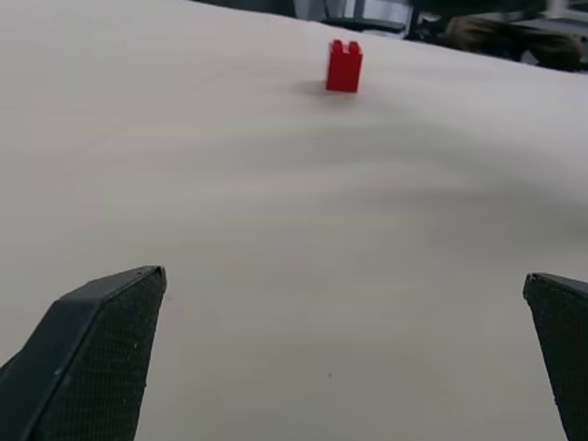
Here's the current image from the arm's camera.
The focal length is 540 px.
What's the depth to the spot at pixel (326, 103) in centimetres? Somewhere near 53.3 cm.
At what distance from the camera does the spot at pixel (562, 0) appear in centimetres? The camera is 40.3 cm from the spot at pixel (562, 0).
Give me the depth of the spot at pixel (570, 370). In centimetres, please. Close to 8.3 cm.
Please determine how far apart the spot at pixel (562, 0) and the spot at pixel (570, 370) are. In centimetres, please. Around 40.2 cm.
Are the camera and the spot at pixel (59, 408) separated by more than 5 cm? yes
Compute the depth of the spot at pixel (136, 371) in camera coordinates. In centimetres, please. About 8.6 cm from the camera.
